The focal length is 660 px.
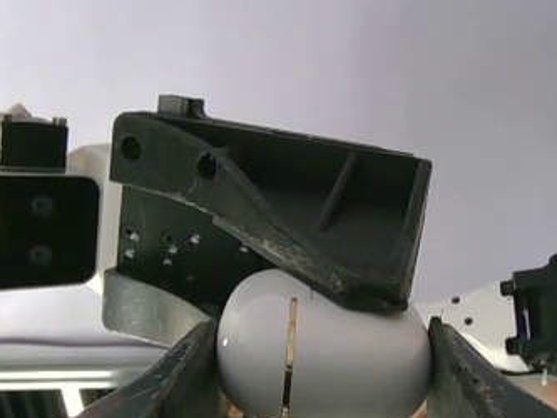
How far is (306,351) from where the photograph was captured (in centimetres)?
12.7

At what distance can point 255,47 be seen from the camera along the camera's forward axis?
2.476ft

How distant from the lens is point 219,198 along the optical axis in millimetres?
188

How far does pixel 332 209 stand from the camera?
17.2cm

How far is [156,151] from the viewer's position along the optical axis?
207 mm

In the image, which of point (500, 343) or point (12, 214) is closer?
point (12, 214)

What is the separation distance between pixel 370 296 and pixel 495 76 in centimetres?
65.7

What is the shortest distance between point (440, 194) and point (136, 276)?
0.62 m

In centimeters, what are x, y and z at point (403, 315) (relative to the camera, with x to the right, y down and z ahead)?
(2.6, 2.2, 13.5)

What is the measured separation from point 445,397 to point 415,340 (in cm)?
2.0

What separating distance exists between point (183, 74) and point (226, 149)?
594 millimetres

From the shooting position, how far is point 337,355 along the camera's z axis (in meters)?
0.13

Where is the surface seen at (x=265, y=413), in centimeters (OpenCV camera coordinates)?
(-0.3, 4.1, 13.1)

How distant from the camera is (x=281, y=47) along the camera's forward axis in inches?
29.59

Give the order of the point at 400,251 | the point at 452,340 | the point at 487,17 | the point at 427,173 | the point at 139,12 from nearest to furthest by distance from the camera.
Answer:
the point at 452,340
the point at 400,251
the point at 427,173
the point at 487,17
the point at 139,12

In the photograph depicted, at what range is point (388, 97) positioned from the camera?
75.5 centimetres

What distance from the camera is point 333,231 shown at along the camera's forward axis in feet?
0.53

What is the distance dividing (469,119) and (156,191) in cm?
60.8

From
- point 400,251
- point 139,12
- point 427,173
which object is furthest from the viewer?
point 139,12

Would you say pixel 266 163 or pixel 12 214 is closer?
pixel 266 163

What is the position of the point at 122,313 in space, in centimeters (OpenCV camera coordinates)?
(-5.2, 3.6, 22.6)

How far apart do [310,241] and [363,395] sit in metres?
0.04

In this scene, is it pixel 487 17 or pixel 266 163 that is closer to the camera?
pixel 266 163
